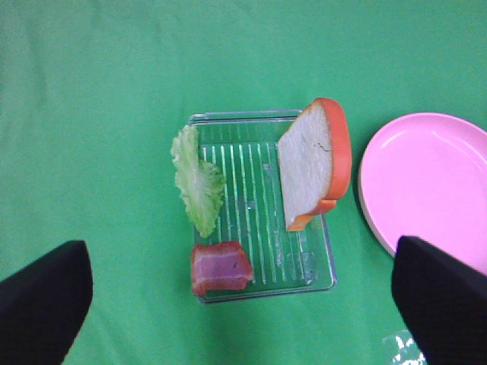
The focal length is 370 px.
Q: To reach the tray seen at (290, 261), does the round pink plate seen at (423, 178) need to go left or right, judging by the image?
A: Left
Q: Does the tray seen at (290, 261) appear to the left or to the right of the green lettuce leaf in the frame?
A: Right
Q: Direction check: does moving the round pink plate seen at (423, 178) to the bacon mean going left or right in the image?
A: Left
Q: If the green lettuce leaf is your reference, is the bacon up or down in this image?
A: Down
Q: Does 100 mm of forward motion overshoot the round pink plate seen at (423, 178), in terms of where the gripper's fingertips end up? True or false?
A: False
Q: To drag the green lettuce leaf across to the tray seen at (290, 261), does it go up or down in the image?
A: Down
